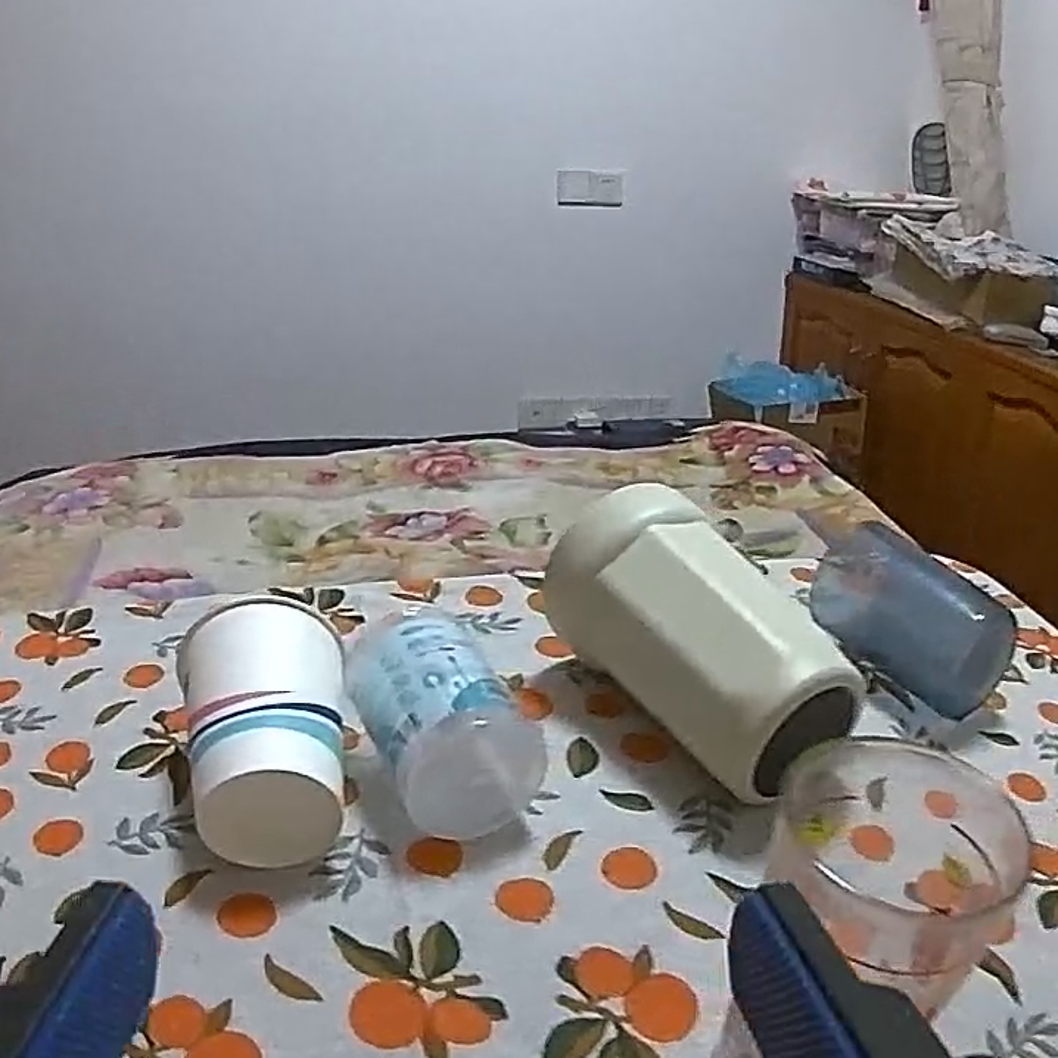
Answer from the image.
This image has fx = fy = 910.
* **the white paper cup est. width:** 0.06 meters
